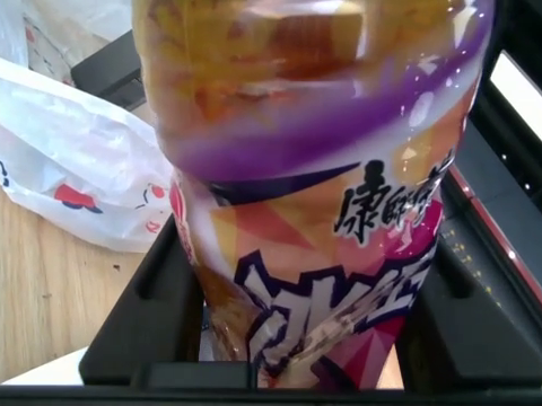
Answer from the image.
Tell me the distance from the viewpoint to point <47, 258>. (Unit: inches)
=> Looks like 7.9 inches.
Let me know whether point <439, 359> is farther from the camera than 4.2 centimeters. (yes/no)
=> Yes
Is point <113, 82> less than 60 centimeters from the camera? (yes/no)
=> Yes
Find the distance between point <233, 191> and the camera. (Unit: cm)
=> 6.5 centimeters or so.
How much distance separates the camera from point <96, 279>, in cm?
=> I'd estimate 23.1 centimeters.
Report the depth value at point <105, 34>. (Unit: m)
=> It's roughly 0.373 meters from the lens.
